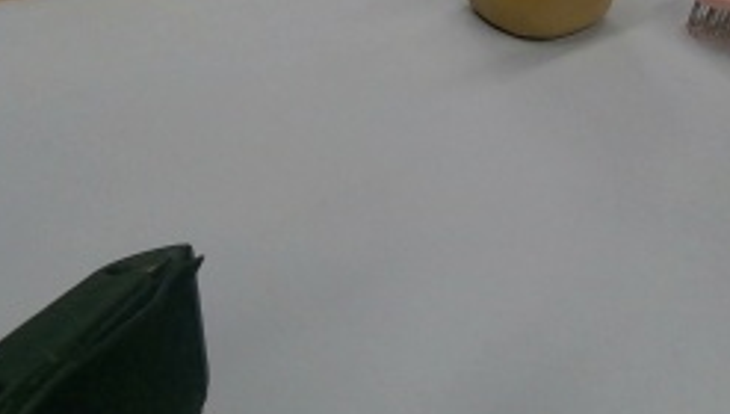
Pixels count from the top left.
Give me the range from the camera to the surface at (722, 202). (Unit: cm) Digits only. 23.7
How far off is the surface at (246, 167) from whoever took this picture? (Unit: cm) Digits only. 25.0
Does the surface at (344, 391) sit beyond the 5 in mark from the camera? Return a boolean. True
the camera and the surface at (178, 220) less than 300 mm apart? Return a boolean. True
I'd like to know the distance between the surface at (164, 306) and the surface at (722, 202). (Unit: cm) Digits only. 22.7
